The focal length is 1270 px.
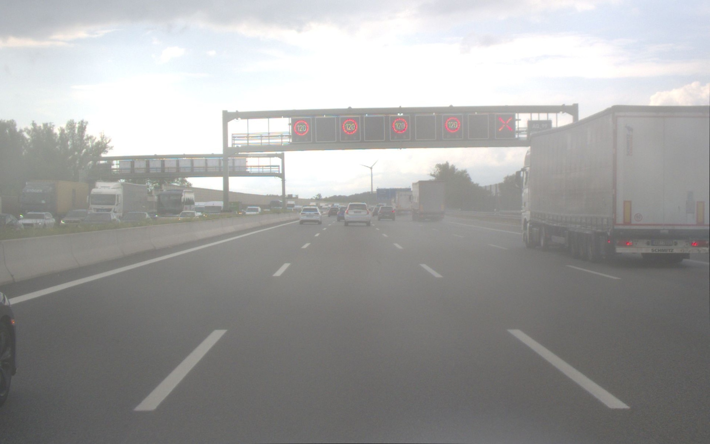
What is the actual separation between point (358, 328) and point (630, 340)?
3318mm

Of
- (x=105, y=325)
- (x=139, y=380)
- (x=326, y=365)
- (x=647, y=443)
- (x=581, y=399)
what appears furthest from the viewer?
(x=105, y=325)

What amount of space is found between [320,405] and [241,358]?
3043 millimetres

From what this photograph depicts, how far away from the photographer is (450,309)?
61.8 ft

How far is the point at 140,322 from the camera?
16.6 meters

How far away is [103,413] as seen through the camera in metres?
9.33

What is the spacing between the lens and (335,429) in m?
8.71

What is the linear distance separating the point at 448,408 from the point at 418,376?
1.62m

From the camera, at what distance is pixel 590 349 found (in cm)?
1361

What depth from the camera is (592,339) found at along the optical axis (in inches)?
575

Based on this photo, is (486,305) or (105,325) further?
(486,305)

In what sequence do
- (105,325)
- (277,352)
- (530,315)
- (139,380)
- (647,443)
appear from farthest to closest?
(530,315) → (105,325) → (277,352) → (139,380) → (647,443)

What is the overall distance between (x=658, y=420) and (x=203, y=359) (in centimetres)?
500

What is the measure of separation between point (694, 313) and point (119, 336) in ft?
27.9

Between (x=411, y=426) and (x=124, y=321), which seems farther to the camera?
(x=124, y=321)

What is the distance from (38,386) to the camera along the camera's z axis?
1069cm

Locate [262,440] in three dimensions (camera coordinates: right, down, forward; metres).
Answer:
(-0.59, 1.44, 8.23)

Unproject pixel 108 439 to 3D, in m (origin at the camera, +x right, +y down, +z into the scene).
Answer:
(-1.61, 1.45, 8.33)

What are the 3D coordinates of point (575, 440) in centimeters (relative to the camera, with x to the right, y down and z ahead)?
(145, 144, 823)

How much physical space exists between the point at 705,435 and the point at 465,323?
794 centimetres

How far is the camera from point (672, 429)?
342 inches

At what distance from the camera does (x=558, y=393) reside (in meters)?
10.4

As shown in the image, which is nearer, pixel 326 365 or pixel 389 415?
pixel 389 415
